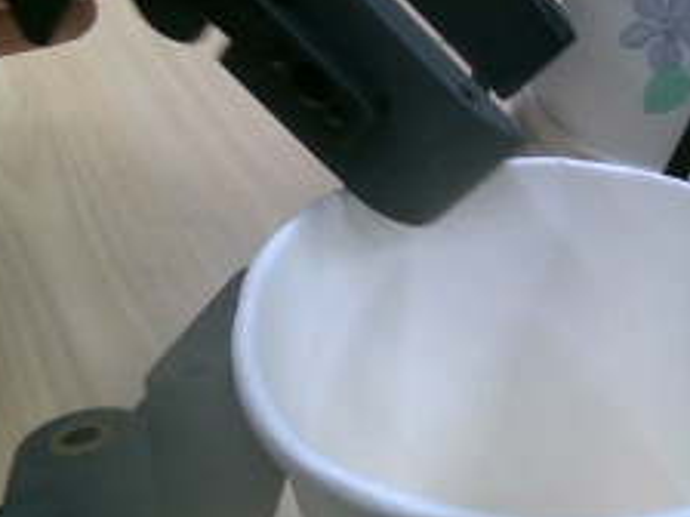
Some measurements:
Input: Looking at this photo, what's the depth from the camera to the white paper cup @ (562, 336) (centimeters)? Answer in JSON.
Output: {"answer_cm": 9.9}
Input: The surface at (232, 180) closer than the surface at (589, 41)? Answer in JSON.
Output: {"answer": false}
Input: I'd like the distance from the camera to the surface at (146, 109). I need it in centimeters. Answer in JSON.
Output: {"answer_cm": 28.7}
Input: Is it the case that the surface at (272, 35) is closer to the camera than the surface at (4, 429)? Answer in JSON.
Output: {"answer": true}
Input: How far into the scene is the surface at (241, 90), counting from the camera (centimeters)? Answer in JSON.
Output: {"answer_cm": 30.3}
